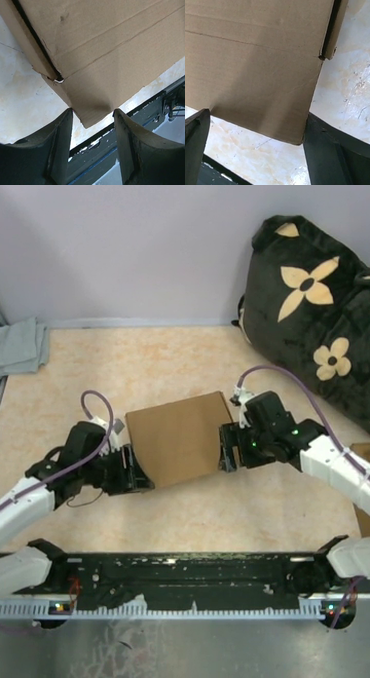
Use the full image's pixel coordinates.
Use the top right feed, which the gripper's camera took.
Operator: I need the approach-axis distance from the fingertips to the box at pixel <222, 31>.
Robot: approx. 3.9 centimetres
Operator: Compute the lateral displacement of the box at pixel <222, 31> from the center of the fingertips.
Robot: left: 2.1 centimetres
